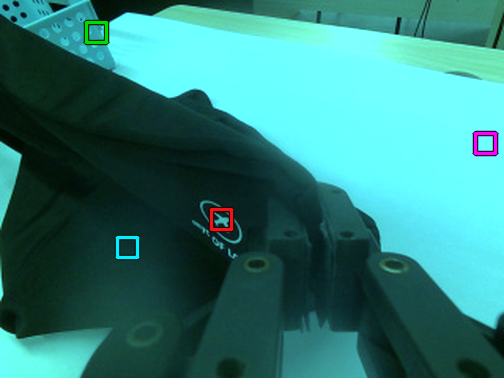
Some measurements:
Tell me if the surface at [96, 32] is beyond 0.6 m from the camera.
no
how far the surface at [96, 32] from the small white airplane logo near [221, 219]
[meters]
0.386 m
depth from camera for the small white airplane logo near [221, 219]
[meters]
0.144 m
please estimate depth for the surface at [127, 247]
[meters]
0.221 m
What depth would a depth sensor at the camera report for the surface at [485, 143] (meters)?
0.244 m
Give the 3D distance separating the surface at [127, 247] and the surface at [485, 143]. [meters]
0.264 m
